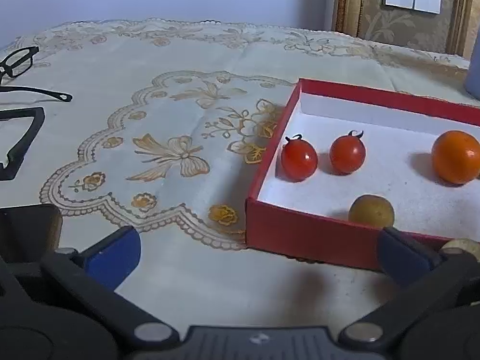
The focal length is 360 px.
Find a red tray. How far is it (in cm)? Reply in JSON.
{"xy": [300, 220], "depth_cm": 17.1}
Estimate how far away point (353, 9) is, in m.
0.859
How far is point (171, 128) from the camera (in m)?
0.305
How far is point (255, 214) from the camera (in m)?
0.179
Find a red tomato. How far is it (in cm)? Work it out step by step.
Pixel: (297, 155)
Opposite edges: (294, 136), (303, 180)
Span in the image = √((303 − 294)² + (180 − 136)²) = 45 px
Actual span ≈ 3.0 cm
Depth = focal length × actual span ÷ span in the image = 360 × 3.0 ÷ 45 = 24.0 cm
